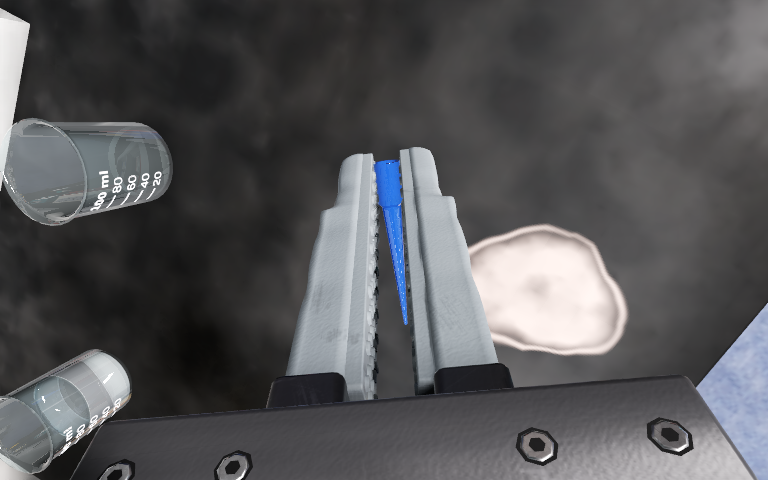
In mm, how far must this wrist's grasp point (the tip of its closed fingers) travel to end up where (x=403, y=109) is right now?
99

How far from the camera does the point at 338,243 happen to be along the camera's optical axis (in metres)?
0.12

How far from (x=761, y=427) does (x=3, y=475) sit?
1329 millimetres

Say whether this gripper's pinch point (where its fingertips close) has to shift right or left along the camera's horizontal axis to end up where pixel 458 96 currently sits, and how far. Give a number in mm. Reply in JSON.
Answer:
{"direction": "right", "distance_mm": 37}

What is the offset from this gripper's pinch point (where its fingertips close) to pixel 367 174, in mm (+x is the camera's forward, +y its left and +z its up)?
(-19, 7, -3)

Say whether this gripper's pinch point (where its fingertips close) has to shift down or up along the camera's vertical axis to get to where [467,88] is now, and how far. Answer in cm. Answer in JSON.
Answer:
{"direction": "up", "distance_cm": 5.5}

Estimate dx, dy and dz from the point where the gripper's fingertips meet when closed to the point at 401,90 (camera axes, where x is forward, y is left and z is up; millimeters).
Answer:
(85, -8, 56)

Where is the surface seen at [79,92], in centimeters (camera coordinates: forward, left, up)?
(30.0, 19.6, 9.5)

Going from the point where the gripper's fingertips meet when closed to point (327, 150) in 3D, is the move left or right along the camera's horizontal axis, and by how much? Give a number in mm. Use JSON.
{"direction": "left", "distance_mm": 34}

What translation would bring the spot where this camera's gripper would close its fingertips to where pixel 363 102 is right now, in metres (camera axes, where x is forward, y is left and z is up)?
(0.091, 0.013, 0.052)

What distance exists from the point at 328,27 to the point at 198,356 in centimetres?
23.3

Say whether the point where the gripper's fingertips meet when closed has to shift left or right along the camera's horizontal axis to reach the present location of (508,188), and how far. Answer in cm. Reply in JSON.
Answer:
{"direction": "right", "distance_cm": 6.5}

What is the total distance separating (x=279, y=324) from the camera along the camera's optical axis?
1.002 feet

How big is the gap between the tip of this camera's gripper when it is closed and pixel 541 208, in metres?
0.12

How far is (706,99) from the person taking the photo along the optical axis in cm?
21.9

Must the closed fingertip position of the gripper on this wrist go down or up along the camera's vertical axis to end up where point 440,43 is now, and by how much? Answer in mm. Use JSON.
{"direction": "up", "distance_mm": 77}

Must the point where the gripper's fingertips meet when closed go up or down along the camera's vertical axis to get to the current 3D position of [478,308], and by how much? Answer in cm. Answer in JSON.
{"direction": "down", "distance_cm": 3.7}

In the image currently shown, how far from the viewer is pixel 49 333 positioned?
0.36 meters

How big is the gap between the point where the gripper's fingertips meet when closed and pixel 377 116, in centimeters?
10.2

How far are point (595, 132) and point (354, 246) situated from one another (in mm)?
174
